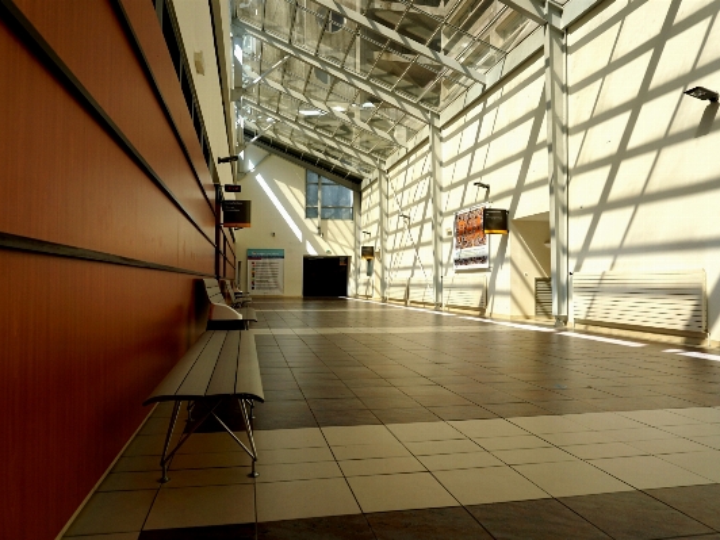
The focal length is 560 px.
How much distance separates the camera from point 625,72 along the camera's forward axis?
8115 mm

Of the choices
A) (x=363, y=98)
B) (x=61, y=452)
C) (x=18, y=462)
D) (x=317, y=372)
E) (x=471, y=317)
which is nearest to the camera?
(x=18, y=462)

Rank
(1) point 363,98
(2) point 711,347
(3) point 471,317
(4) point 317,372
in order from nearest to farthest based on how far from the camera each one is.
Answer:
(4) point 317,372
(2) point 711,347
(3) point 471,317
(1) point 363,98

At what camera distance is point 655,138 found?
7440mm

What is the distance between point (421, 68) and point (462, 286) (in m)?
5.46

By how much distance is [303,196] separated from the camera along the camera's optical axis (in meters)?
26.2

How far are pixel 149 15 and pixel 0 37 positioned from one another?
2.22 metres

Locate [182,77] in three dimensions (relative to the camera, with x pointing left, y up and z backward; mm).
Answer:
(1805, 1948, -5616)

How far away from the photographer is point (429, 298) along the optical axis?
1639 cm

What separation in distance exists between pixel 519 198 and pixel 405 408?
28.2 feet

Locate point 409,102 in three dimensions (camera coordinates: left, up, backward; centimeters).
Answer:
(-140, 474, -1571)

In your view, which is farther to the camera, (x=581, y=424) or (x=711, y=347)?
(x=711, y=347)

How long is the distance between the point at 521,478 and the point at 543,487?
0.39 feet

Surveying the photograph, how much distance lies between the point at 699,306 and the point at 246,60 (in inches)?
548

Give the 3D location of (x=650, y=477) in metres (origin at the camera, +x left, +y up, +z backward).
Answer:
(-1.21, -0.86, -2.32)

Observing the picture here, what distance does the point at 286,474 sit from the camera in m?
2.30

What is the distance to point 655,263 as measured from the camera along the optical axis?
7451 millimetres

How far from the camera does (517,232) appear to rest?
11.6 meters

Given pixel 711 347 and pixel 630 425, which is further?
pixel 711 347

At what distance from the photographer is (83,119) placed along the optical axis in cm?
185

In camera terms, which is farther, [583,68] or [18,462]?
[583,68]

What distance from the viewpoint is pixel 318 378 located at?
458cm

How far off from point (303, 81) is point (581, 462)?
1600 cm
